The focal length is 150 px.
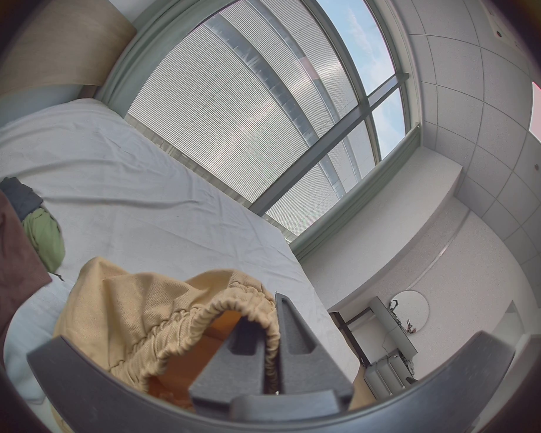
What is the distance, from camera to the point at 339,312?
6.977ft

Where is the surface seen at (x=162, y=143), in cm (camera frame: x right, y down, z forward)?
(-77.7, -52.9, 88.6)

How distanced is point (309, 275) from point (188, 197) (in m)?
1.837

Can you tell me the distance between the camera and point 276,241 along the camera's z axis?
131.8 cm

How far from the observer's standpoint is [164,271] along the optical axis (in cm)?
34.4

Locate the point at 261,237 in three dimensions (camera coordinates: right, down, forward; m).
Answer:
(-0.066, 0.155, 1.097)

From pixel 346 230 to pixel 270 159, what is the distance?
56.08 inches

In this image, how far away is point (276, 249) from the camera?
3.852 feet

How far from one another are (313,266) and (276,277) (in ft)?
4.478

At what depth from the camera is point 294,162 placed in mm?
1460

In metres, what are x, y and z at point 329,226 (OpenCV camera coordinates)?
(0.756, 0.132, 1.890)

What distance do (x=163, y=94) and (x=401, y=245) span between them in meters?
2.677

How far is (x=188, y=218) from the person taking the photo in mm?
589

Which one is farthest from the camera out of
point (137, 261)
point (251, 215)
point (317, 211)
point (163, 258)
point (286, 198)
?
point (317, 211)

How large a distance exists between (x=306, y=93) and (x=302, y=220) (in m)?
1.373

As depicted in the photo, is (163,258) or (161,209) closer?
(163,258)

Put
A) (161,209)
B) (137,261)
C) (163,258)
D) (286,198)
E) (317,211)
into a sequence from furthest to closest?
(317,211) → (286,198) → (161,209) → (163,258) → (137,261)

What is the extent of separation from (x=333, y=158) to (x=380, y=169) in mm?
755

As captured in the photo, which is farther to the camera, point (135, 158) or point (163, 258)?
point (135, 158)

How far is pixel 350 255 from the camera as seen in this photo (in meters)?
1.812

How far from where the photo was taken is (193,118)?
2.935 feet

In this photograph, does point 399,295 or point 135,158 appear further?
point 399,295

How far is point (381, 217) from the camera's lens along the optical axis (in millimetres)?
1761
